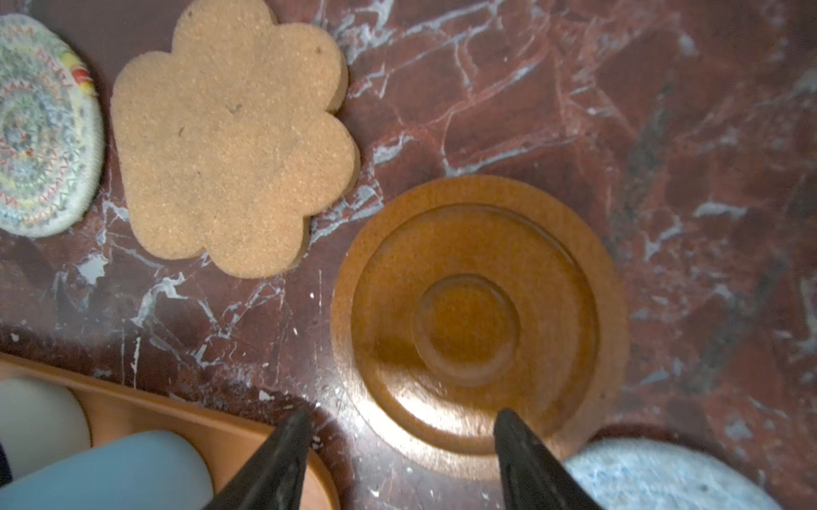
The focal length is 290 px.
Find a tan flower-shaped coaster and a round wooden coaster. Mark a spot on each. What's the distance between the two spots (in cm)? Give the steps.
Tan flower-shaped coaster: at (236, 154), depth ≈ 12.9 cm
Round wooden coaster: at (481, 305), depth ≈ 11.1 cm
Gap across the image ≈ 12.0 cm
Depth gap = 12.9 - 11.1 = 1.8 cm
Distance = √(gap across the image² + depth gap²) = √(12.0² + 1.8²) = 12.1 cm
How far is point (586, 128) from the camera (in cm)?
10.5
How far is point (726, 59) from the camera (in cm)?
9.5
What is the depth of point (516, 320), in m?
0.108
